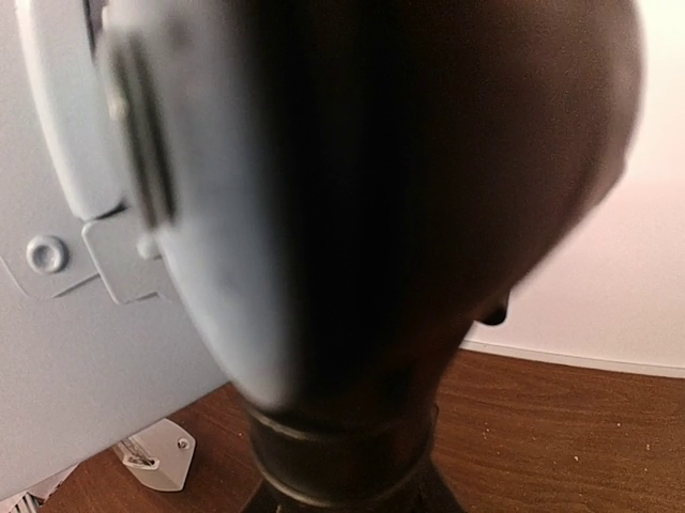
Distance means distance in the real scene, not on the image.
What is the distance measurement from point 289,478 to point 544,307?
53.6 cm

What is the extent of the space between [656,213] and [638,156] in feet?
0.260

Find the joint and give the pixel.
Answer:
[428,215]

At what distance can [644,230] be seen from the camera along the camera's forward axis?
1.168ft

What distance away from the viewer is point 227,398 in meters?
0.607

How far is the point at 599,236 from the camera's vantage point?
39.6 cm

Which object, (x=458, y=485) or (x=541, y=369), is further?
(x=541, y=369)

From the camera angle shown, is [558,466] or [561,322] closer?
[558,466]

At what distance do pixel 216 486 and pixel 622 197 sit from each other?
696 millimetres

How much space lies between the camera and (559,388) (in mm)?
464

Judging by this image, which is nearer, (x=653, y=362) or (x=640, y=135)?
(x=640, y=135)

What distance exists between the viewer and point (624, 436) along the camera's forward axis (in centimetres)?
35.8

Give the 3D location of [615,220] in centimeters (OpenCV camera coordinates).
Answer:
(34.1, -4.3, 37.4)

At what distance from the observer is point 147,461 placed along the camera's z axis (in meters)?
0.428

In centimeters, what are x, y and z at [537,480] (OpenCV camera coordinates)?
(24.4, 29.1, 36.0)

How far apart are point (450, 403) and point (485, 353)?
11.6 centimetres

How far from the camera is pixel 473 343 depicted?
59.0cm

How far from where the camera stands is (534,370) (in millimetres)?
507
